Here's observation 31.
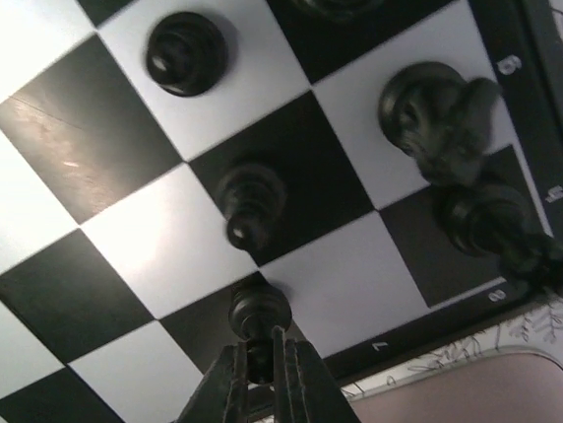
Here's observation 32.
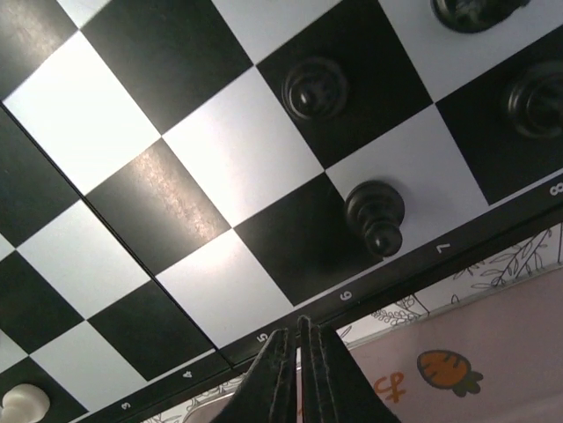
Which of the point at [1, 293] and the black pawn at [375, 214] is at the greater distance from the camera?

The point at [1, 293] is farther.

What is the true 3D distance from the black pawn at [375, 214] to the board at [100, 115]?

It comes to 0.077 m.

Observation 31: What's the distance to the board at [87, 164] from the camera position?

The depth is 0.093 m.

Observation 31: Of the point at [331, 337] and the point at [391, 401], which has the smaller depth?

The point at [331, 337] is closest.

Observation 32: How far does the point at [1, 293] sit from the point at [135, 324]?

Roughly 0.047 m in a straight line.

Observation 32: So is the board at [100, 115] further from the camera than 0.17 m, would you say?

No.

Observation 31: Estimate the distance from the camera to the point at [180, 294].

I'd say 0.107 m.

